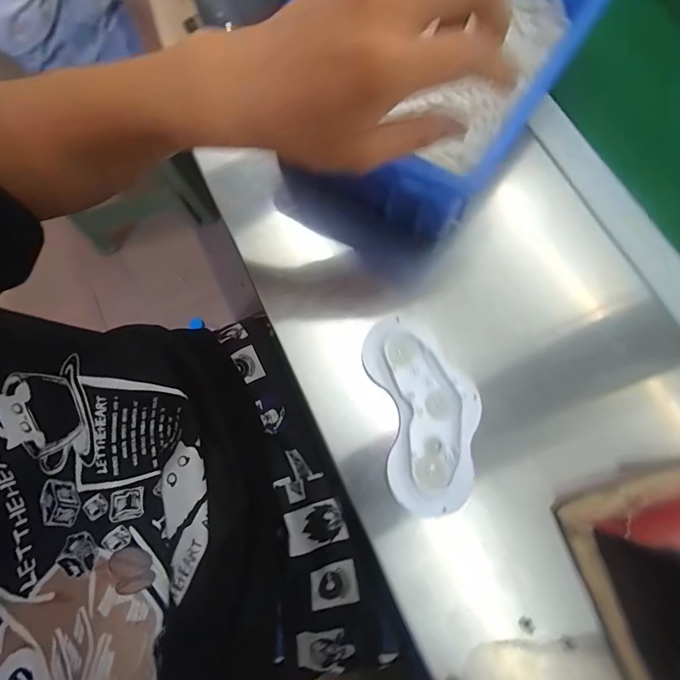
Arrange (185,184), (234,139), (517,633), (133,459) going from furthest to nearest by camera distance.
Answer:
(185,184)
(517,633)
(133,459)
(234,139)

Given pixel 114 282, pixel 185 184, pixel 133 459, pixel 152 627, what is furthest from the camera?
pixel 114 282

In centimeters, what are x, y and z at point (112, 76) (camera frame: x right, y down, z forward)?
(-13.5, -15.6, 23.5)

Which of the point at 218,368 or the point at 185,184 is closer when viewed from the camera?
the point at 218,368

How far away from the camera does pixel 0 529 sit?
0.22 m

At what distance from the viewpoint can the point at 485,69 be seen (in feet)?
0.60

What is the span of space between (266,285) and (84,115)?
22.9cm

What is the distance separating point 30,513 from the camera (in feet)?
0.80

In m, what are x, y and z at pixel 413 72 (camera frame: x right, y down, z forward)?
(0.033, -0.119, 0.176)

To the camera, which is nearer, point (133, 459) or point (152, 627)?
point (152, 627)

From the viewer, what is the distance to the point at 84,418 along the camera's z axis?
1.051 ft

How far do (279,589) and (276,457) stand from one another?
4.70 inches

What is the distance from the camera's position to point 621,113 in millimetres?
494

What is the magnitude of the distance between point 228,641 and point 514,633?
0.27 meters

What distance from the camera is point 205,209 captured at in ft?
3.65

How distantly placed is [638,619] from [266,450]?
31.9cm

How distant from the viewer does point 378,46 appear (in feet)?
0.55

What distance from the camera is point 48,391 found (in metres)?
0.39

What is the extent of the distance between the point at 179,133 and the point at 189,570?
325 mm

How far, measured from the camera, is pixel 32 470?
261 mm

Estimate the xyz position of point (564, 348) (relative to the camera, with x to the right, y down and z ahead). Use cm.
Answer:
(64.8, 2.7, 113.4)

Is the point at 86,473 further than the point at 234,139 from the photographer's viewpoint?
Yes

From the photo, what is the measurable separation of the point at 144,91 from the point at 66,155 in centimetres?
7.8
